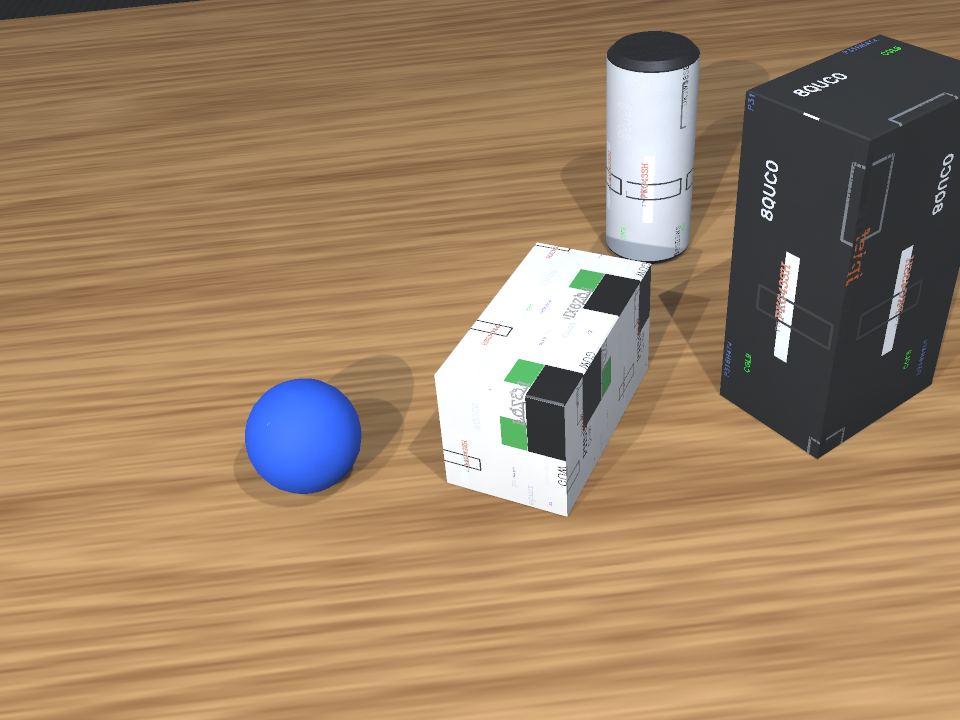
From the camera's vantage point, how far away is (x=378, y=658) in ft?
1.523

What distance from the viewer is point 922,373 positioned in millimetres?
566

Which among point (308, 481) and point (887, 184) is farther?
point (308, 481)

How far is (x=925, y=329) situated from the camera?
544 millimetres

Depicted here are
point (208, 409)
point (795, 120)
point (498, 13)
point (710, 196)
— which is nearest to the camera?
point (795, 120)

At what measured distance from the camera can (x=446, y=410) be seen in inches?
20.22

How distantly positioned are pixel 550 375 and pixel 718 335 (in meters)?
0.169

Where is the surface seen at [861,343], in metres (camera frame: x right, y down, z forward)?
(0.178, -0.008, 0.511)

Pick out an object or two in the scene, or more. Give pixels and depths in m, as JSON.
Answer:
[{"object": "box", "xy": [843, 240], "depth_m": 0.467}, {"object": "ball", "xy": [303, 436], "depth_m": 0.510}]

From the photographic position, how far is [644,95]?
0.617 meters

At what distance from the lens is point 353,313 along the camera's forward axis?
2.194 ft

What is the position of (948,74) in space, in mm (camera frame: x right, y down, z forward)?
(204, -125, 476)

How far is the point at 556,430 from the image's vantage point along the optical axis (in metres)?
0.490

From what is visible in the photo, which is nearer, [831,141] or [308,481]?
[831,141]

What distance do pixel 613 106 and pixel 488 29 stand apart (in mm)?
425

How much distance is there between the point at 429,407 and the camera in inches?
23.35

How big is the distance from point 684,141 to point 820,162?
187 millimetres

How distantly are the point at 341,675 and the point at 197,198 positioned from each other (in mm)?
448
